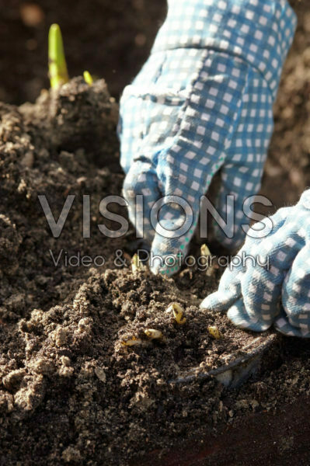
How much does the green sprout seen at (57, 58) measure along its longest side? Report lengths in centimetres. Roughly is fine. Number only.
5

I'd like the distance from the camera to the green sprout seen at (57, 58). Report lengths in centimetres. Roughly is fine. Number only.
60

